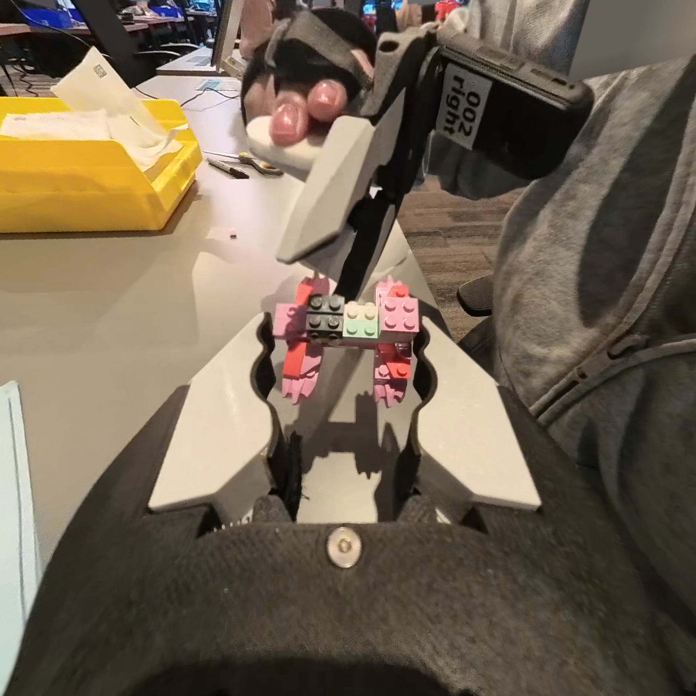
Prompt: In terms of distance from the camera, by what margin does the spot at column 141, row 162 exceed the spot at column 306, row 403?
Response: 15.4 centimetres

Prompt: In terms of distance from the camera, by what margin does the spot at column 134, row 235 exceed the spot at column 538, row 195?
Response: 17.4 centimetres

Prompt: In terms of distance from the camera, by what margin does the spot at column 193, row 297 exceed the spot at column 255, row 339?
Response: 18.5 centimetres

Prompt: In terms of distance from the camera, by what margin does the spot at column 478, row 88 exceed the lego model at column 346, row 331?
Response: 3.1 centimetres

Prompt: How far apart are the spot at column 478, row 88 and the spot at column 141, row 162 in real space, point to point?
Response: 41.1 centimetres

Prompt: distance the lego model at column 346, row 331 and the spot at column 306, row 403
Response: 10.9 centimetres

